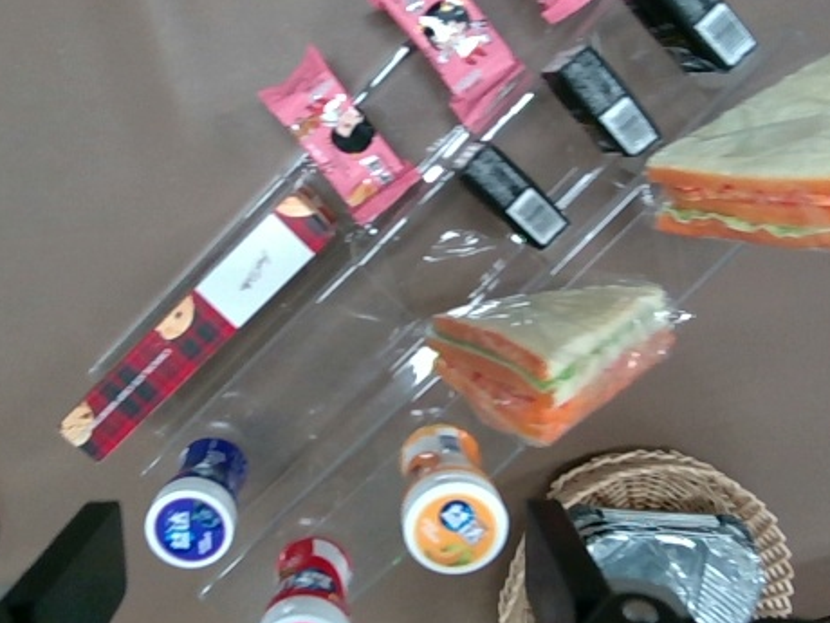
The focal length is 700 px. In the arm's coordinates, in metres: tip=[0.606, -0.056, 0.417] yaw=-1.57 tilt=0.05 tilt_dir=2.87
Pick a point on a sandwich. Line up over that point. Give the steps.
Sandwich: at (776, 158)
Spot straight below the gripper: (372, 240)
Gap right in the picture ≈ 0.203 m
Gap up in the picture ≈ 0.069 m
Picture right, in the arm's axes = (cos(yaw), sin(yaw)) = (cos(-1.57), sin(-1.57)) = (0.001, -1.000)
Picture up, in the arm's axes = (-sin(yaw), cos(yaw)) = (1.000, 0.001)
Move = gap right · picture right + gap up · picture up = 0.203 · (0.001, -1.000) + 0.069 · (1.000, 0.001) = (0.069, -0.203) m
Goal = tip + move = (0.606, -0.056) + (0.069, -0.203) = (0.675, -0.259) m
Length of the move = √(0.069² + (-0.203)²) = 0.214 m
Lined up before moving (within 0.02 m)? 0.214 ≥ 0.02, so no
